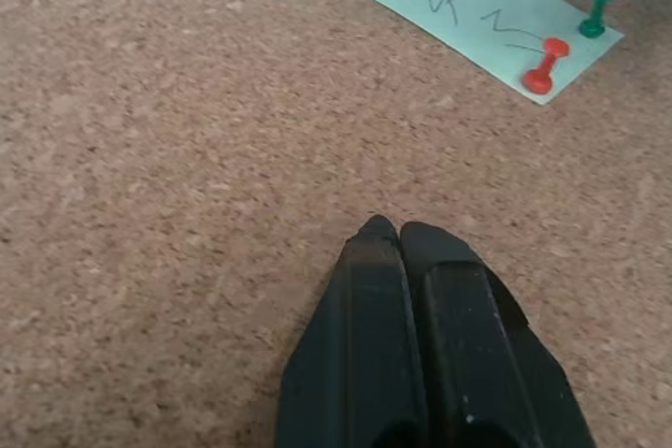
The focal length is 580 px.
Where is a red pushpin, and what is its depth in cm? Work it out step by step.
Position in the image: (543, 66)
Opposite edges: (530, 92), (563, 41)
Span in the image = √((563 − 530)² + (92 − 41)²) = 61 px
Actual span ≈ 1.5 cm
Distance from the camera = focal length × actual span / span in the image = 580 × 1.5 / 61 = 14.3 cm
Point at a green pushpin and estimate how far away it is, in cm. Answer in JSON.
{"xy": [597, 13], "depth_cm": 16.5}
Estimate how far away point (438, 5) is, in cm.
16.7
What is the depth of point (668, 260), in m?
0.12
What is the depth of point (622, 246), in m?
0.12
